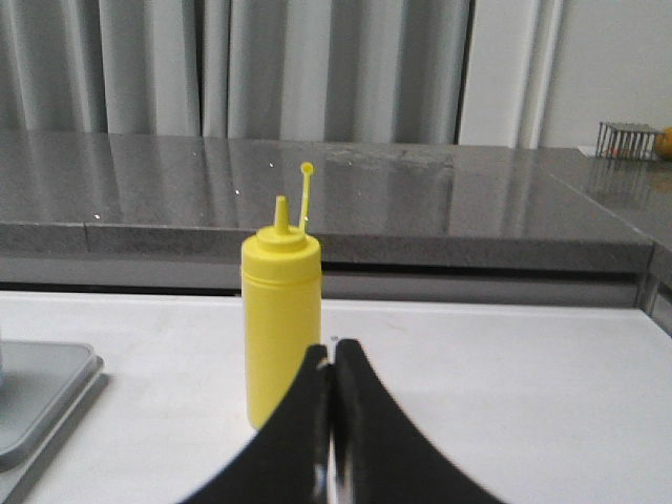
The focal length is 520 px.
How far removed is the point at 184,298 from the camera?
0.650 metres

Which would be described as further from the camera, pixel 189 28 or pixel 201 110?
pixel 201 110

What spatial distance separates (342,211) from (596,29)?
2.471 feet

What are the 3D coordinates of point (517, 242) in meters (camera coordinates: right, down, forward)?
(0.217, 0.002, 0.609)

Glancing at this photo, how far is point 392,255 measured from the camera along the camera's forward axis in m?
0.622

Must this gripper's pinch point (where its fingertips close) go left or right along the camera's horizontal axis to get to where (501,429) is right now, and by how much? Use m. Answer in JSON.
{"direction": "right", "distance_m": 0.141}

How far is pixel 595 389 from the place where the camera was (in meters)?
0.499

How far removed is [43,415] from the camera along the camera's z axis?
403 millimetres

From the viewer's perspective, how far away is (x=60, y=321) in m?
0.596

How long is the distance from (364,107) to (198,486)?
3.121 feet

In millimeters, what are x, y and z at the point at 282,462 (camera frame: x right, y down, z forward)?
(-7, 30, 70)

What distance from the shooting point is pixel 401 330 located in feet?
1.935

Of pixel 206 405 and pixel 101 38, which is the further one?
pixel 101 38

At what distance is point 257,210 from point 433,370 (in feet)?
1.033

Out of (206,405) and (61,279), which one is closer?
(206,405)

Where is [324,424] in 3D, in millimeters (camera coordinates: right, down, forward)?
(-1, 29, 82)

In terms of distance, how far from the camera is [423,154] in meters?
1.051

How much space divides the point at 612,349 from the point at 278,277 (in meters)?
0.404

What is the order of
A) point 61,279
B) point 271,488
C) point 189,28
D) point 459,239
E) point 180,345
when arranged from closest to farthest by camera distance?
1. point 271,488
2. point 180,345
3. point 459,239
4. point 61,279
5. point 189,28

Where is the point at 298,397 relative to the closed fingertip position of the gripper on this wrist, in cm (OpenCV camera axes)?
(-0.9, -0.5, -2.8)

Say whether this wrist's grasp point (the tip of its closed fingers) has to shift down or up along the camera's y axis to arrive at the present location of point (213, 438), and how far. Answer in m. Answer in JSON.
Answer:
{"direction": "down", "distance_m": 0.131}

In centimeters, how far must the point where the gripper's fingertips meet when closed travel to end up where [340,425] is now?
2.6

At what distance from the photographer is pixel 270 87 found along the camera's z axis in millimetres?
1175

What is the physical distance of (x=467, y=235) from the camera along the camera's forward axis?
2.024 ft

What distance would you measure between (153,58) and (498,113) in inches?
29.72

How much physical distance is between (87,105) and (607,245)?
1.062 m

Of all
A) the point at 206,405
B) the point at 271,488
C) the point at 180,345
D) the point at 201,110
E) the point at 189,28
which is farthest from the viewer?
the point at 201,110
